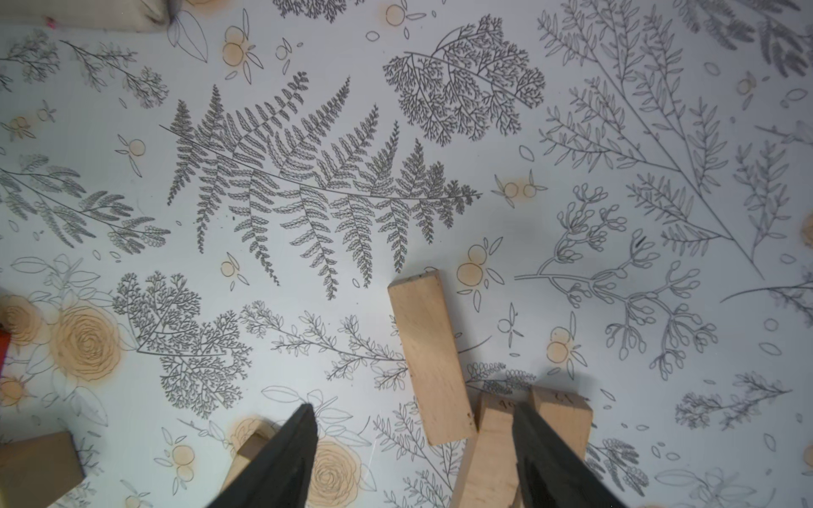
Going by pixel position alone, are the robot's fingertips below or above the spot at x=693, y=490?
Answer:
The robot's fingertips appear above the spot at x=693, y=490 in the picture.
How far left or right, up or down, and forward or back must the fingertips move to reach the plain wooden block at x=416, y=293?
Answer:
It needs 2 mm right, 13 mm up and 51 mm forward.
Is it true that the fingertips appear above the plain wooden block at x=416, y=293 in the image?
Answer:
No.
